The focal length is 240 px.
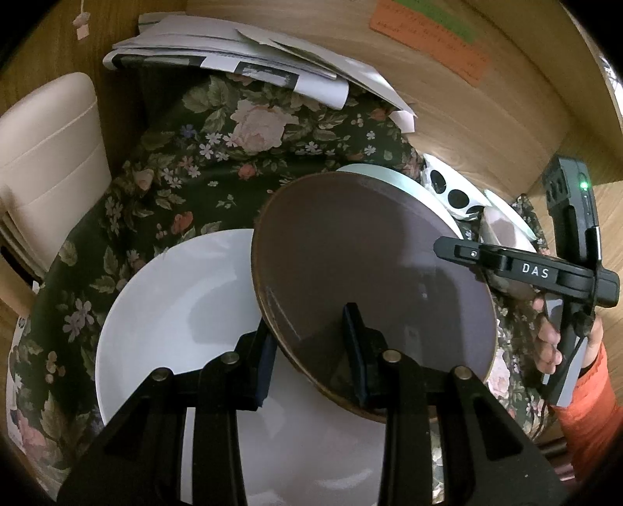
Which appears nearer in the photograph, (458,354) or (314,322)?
(314,322)

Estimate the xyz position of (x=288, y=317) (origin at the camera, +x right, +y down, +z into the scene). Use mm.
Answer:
(-10, 31, 107)

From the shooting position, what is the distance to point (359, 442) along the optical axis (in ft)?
0.353

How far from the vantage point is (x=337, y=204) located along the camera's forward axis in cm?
17.8

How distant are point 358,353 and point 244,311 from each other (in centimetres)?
8.6

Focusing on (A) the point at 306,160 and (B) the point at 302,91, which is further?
(A) the point at 306,160

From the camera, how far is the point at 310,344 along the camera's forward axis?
10.3cm

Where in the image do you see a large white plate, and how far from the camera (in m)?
(175, 311), 0.121 m

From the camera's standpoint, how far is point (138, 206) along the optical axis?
0.151m

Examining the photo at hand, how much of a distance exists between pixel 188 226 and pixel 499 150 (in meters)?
0.551

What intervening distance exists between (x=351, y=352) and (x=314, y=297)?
0.043 metres

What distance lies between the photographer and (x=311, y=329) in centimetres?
11.0

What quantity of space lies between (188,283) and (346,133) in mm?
205

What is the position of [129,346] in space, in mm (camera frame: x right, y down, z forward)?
(-97, 51, 93)

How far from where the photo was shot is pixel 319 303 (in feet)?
0.410

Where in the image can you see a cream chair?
[42, 156]

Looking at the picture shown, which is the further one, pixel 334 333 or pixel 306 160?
pixel 306 160

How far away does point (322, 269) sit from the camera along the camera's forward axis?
0.142 metres

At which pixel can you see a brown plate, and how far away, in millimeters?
(370, 273), 159 millimeters

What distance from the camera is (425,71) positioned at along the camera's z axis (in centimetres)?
25.8
